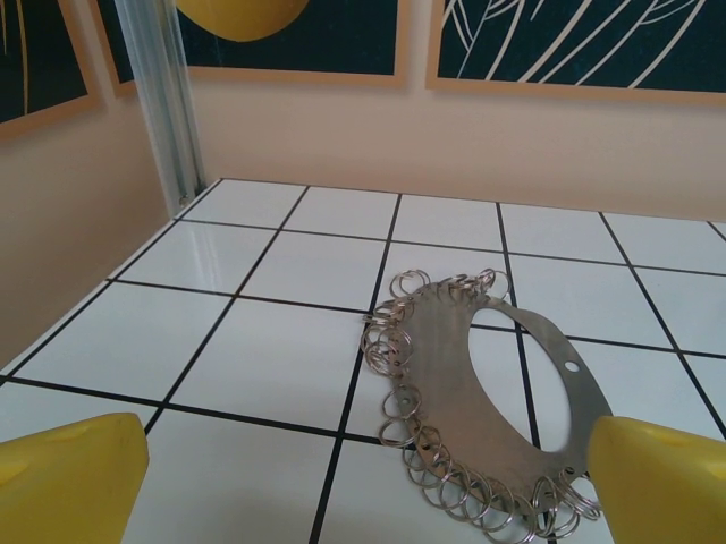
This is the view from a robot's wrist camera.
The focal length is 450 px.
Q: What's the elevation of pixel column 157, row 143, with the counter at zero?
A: 0.043 m
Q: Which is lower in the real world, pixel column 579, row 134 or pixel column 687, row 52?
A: pixel column 579, row 134
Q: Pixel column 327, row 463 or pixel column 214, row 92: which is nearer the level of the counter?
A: pixel column 327, row 463
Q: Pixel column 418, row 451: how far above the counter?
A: 0.000 m
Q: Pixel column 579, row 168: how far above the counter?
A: 0.035 m
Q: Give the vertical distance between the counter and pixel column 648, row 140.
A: 0.067 m
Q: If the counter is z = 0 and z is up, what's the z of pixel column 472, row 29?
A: 0.154 m
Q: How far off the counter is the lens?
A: 0.200 m
